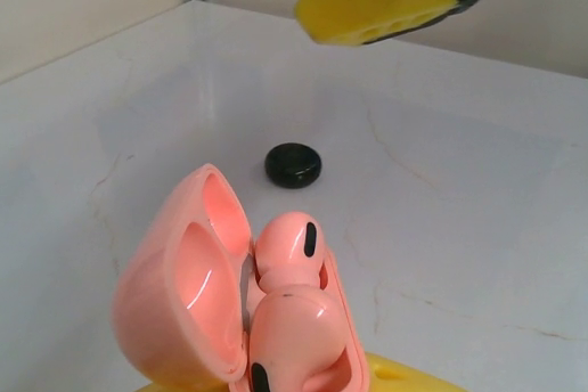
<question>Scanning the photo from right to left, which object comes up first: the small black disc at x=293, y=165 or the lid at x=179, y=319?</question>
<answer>the small black disc</answer>
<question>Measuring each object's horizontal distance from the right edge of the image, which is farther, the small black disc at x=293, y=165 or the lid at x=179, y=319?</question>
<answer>the lid</answer>
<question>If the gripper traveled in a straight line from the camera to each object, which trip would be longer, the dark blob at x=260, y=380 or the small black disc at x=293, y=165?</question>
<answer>the small black disc</answer>
